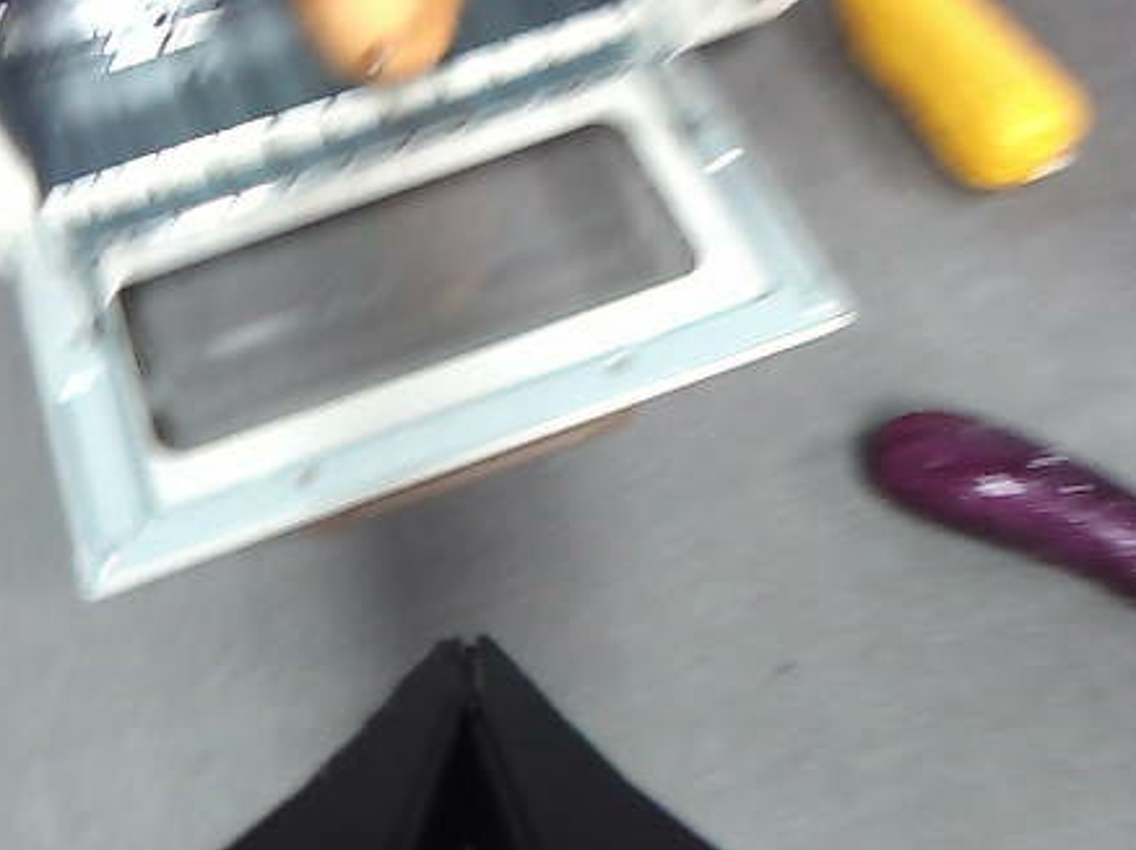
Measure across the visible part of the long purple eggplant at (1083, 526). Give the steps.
Actual span ≈ 3.3 cm
Edge pixels: (1066, 567), (1105, 479)
Apparent span = √((1105 - 1066)² + (567 - 479)²) = 96 px
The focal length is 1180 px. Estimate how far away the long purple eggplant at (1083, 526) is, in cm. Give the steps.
Distance = focal length · actual span / apparent span = 1180 · 3.3 / 96 = 40.6 cm
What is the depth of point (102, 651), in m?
0.457
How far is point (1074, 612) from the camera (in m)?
0.423
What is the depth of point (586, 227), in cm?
51.4
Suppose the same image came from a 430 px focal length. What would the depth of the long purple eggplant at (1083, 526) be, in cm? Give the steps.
Distance = focal length · actual span / apparent span = 430 · 3.3 / 96 = 14.8 cm
